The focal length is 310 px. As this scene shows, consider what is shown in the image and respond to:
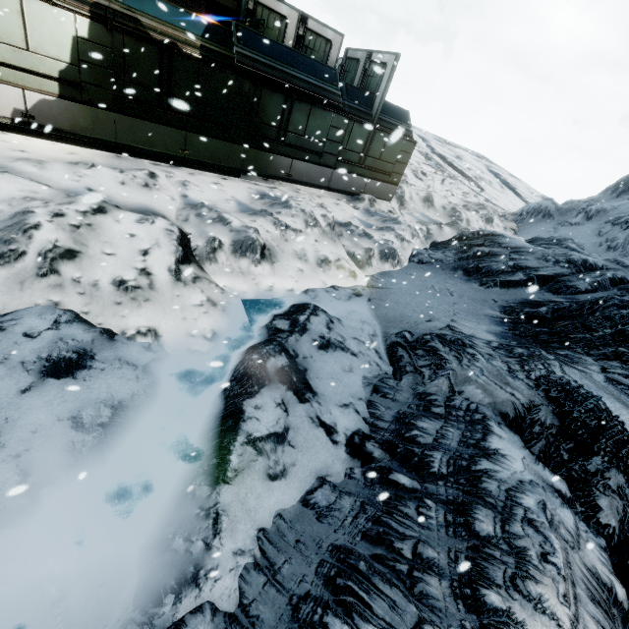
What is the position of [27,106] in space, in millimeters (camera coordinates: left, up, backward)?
(6938, 5016, -7590)

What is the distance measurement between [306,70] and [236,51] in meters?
2.28

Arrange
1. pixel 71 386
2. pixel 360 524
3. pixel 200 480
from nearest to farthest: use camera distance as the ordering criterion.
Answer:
pixel 360 524 → pixel 200 480 → pixel 71 386

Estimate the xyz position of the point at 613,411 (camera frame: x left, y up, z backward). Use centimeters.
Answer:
(-419, -136, -441)

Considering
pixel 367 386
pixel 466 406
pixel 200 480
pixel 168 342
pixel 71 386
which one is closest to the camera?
pixel 200 480

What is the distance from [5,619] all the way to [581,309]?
1047cm

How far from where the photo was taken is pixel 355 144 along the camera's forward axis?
12031mm

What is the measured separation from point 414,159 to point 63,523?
2947cm

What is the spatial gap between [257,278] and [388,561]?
18.9 ft

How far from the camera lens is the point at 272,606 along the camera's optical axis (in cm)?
268

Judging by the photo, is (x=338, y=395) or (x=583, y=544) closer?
(x=583, y=544)

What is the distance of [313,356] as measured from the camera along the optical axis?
571cm

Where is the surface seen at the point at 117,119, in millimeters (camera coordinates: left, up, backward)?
(5311, 5258, -8477)

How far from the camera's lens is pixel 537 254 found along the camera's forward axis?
11102 millimetres

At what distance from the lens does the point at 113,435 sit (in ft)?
12.4

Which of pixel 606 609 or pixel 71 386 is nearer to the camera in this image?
pixel 606 609

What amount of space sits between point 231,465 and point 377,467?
1.82m

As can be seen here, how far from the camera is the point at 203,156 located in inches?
392

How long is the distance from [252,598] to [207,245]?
6.03m

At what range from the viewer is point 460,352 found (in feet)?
19.4

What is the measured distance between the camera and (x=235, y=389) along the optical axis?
176 inches

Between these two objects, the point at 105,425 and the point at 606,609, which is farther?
the point at 105,425

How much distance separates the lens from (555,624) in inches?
93.3
